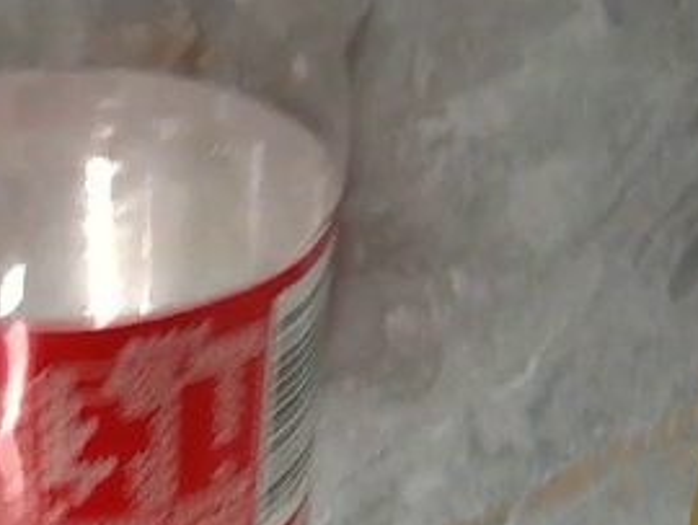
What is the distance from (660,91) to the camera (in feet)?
0.359

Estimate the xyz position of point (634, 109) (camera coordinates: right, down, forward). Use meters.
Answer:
(0.030, -0.017, 0.111)

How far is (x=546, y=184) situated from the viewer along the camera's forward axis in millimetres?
120

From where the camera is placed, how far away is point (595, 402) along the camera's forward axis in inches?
5.10

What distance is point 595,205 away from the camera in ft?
0.388

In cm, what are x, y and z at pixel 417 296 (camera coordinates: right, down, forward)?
(0.8, 0.4, 13.5)

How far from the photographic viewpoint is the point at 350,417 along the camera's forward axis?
149 mm

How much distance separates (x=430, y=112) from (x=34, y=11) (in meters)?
0.064

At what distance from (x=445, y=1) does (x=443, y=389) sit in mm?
52

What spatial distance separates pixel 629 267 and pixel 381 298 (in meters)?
0.033

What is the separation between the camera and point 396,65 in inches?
4.79

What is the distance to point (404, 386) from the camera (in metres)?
0.142

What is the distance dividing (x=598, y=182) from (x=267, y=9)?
4.5 centimetres

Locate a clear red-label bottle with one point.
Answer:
(60, 469)

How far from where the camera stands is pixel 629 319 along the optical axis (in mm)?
123
